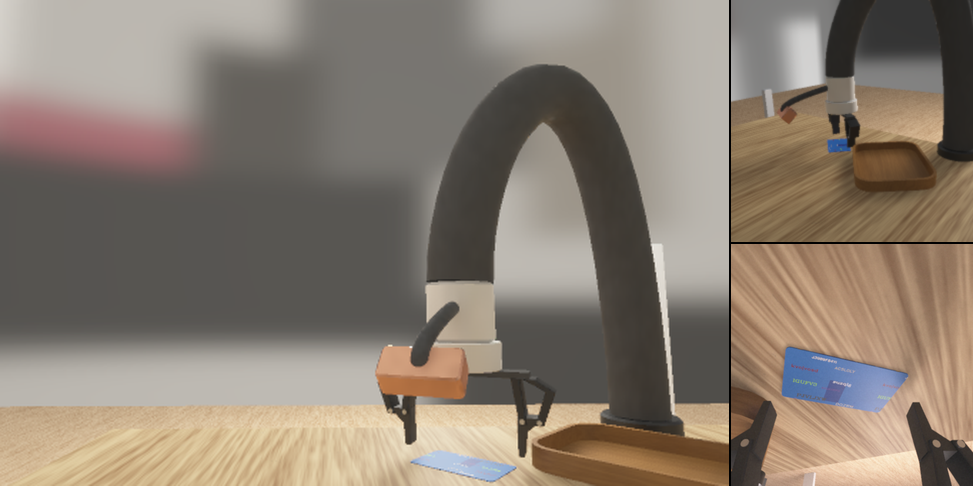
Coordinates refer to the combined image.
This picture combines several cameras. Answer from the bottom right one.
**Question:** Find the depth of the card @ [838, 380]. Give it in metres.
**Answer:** 0.134

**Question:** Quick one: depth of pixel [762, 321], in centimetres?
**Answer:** 9.9

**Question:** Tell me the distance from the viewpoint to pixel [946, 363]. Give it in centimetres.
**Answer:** 12.4

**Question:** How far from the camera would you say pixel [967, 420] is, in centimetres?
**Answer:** 17.9

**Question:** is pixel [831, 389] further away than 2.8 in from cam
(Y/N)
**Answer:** Y

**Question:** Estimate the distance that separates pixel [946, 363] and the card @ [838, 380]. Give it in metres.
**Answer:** 0.075

